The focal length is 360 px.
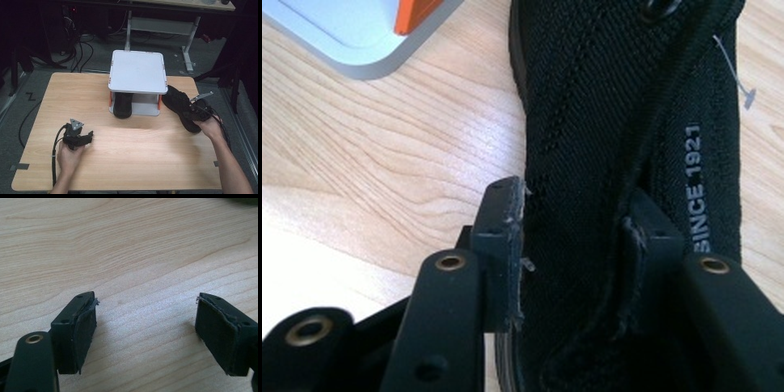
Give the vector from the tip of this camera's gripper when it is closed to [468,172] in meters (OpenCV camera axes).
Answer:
(-0.038, -0.018, 0.060)

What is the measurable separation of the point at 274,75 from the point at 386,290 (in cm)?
12.0

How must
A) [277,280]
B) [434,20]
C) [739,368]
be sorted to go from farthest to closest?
[434,20]
[277,280]
[739,368]

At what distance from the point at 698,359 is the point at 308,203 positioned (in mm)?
166

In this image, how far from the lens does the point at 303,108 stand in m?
0.174

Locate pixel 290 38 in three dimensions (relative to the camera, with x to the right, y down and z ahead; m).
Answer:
(-0.118, -0.080, 0.182)

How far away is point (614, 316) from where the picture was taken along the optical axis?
87mm

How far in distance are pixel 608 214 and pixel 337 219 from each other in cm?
12.9

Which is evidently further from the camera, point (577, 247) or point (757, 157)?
point (757, 157)

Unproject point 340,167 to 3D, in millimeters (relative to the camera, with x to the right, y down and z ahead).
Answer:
(-85, -13, 168)

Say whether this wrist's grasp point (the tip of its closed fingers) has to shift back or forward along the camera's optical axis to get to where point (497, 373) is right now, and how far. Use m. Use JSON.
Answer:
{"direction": "forward", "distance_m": 0.027}

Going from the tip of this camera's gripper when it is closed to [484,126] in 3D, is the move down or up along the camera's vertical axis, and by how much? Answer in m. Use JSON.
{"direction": "up", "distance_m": 0.041}

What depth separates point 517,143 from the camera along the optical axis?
179 millimetres

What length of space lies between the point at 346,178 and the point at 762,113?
0.223 metres

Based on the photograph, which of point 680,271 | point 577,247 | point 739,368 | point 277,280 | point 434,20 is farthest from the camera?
point 434,20

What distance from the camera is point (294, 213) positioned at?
16.1cm

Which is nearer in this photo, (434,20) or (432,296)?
(432,296)

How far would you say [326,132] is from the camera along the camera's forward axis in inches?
6.76

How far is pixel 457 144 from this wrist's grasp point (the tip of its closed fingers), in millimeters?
84

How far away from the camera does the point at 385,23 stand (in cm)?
17.7

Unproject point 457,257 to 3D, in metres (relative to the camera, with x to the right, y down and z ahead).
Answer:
(-0.014, 0.013, 0.074)

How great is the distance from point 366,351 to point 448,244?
0.099 metres

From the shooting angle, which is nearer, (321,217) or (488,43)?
(321,217)

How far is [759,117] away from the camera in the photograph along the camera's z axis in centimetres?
19.5

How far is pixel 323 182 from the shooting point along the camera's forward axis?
0.166 m

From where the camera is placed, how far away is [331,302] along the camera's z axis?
0.153 metres

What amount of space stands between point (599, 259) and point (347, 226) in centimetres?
12.2
